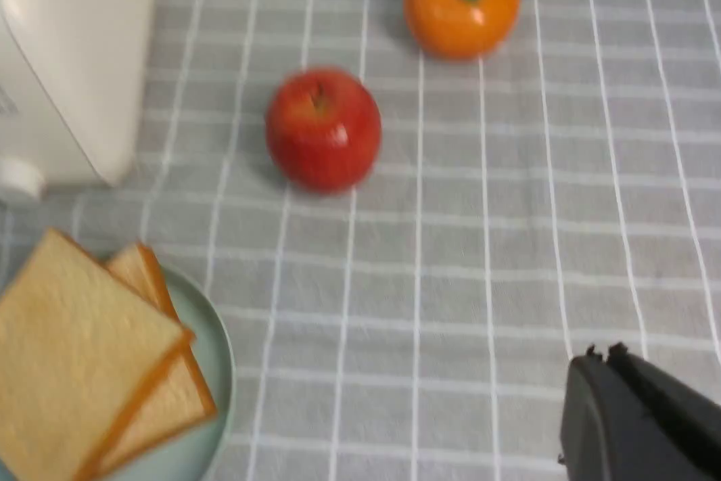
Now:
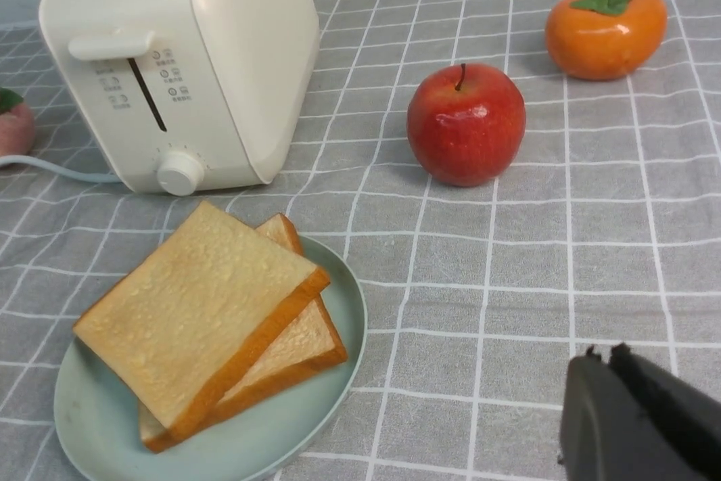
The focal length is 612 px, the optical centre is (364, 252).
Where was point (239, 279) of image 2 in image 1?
[101, 339]
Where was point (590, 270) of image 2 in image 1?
[434, 303]
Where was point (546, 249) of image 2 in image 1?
[396, 276]
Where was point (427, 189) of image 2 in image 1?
[288, 193]
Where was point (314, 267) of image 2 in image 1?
[179, 329]
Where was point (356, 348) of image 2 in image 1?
[226, 395]
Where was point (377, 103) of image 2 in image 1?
[230, 63]
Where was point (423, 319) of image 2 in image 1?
[287, 358]
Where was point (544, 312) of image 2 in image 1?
[393, 353]
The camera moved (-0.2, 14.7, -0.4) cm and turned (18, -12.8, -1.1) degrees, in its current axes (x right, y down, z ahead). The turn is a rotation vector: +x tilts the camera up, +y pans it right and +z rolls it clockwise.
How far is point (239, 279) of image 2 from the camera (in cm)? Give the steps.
Same point in image 1: (101, 339)
Lens distortion: small
Corrected for the turn = (101, 339) rotated by (-18, 12.8, 1.1) degrees = (232, 534)
Shift in y = 534 - 279 = 255 px
Pixels from centre = 534 - 252 = 282 px
Depth = (focal length * move down - pixels from centre * move ahead) / shift = (612 * 14.7 - 282 * (-0.4)) / 255 = (8996.4 - (-112.8)) / 255 = 9109.2 / 255 = 35.7 cm
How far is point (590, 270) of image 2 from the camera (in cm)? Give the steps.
Same point in image 1: (434, 303)
Lens distortion: small
Corrected for the turn = (434, 303) rotated by (-18, 12.8, 1.1) degrees = (589, 522)
Shift in y = 522 - 270 = 252 px
Pixels from centre = 522 - 252 = 270 px
Depth = (focal length * move down - pixels from centre * move ahead) / shift = (612 * 14.7 - 270 * (-0.4)) / 252 = (8996.4 - (-108)) / 252 = 9104.4 / 252 = 36.1 cm
